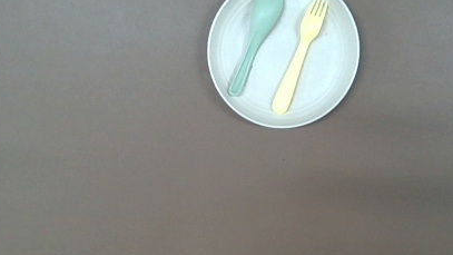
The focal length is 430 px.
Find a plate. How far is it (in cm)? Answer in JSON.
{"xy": [328, 72], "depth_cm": 59.0}
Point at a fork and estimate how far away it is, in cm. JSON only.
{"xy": [313, 19], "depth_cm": 56.3}
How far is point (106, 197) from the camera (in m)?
0.642
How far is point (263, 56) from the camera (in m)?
0.590
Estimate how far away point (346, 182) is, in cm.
62.7
